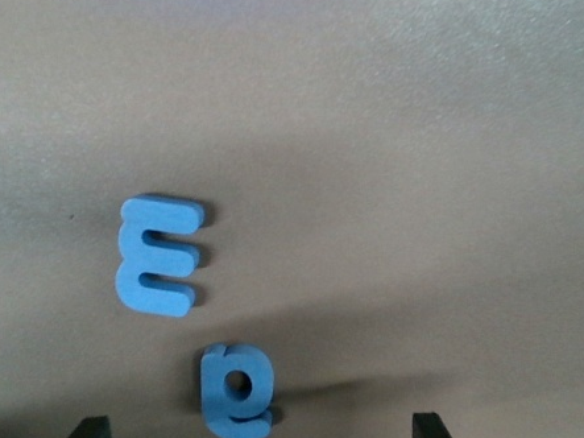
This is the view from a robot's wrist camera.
What's the z-distance of the spot at pixel (426, 3) from the camera? Tell me briefly.
14.7 centimeters from the camera.
How much distance lies between the spot at pixel (426, 3) and the spot at pixel (23, 377), point to point? Tell me briefly.
About 17.8 centimeters.
Please estimate how far the spot at pixel (13, 437) lies from the spot at pixel (264, 166). Tell me briefly.
Around 13.3 centimeters.
Say the depth of the spot at pixel (181, 56). Tell me briefly.
Maybe 15.1 centimeters.
At what distance from the camera does the spot at pixel (23, 377) appear? Answer in a sentence.
It's roughly 17.4 centimeters from the lens.
How far does the camera sit from the spot at pixel (264, 166)? Tell me briefly.
15.7 centimeters, roughly.
